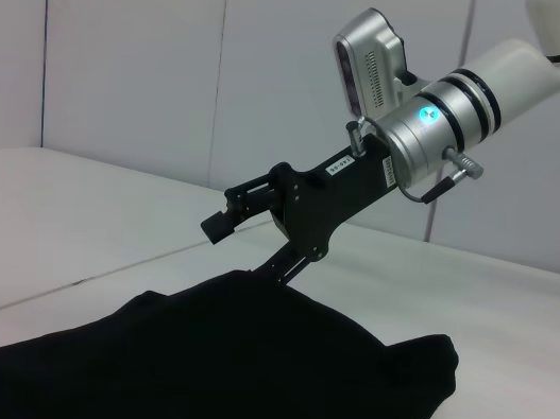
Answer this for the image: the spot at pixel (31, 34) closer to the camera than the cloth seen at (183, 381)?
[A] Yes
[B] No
[B]

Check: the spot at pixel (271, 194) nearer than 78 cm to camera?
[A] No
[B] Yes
[B]

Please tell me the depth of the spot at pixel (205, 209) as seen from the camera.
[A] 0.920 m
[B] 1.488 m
[A]

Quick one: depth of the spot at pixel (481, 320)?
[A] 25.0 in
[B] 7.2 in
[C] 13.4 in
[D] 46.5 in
[A]

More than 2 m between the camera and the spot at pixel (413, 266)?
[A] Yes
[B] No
[B]

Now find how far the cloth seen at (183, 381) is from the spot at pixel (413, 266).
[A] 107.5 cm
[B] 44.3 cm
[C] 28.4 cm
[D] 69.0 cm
[B]

